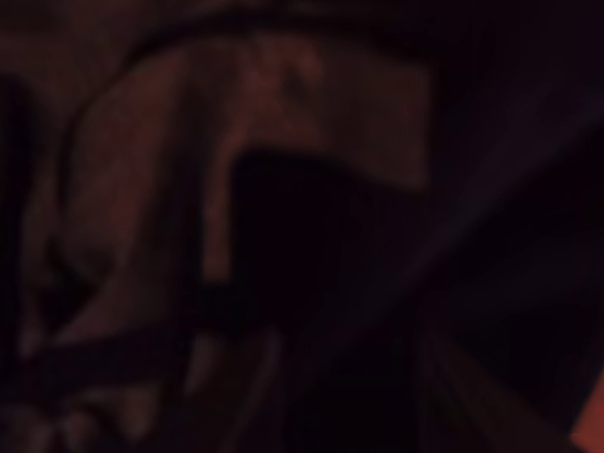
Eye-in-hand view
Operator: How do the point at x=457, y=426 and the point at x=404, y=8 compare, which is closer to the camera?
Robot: The point at x=457, y=426
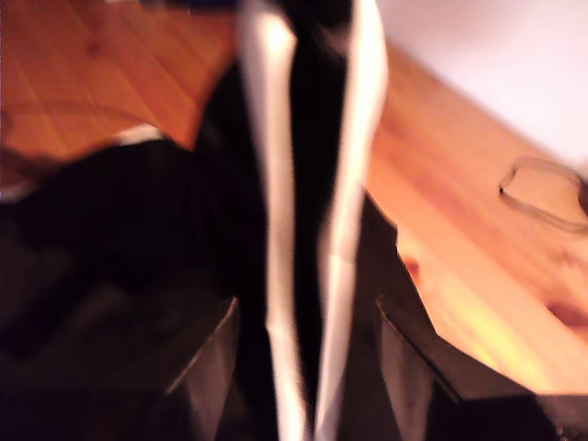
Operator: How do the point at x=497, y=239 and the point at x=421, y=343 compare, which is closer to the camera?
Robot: The point at x=421, y=343
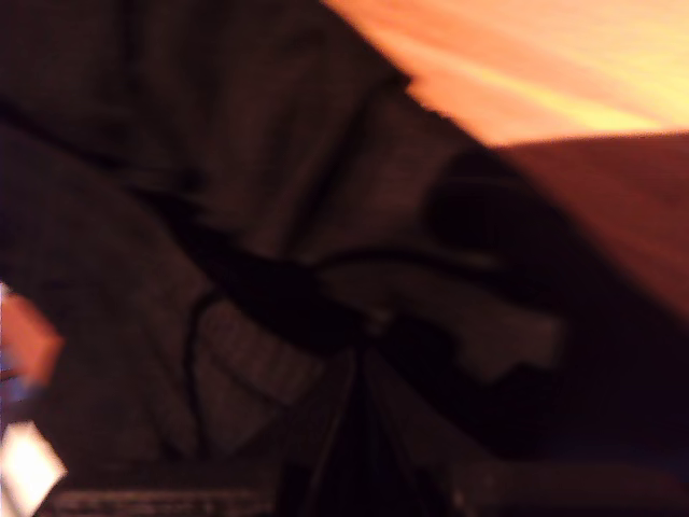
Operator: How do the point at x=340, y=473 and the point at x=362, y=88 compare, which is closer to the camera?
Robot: The point at x=340, y=473
